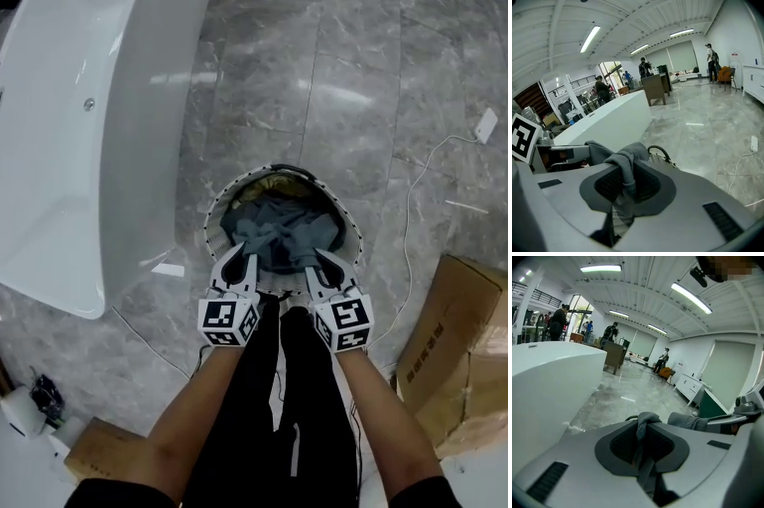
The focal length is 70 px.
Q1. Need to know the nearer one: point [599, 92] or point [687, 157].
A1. The nearer one is point [687, 157].

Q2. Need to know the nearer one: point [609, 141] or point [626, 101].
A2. The nearer one is point [609, 141].

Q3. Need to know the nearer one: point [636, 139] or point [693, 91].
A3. The nearer one is point [636, 139].

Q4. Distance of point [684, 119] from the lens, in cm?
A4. That's 111.8 centimeters.

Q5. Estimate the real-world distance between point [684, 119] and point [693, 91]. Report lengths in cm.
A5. Straight line: 177.5 centimeters.

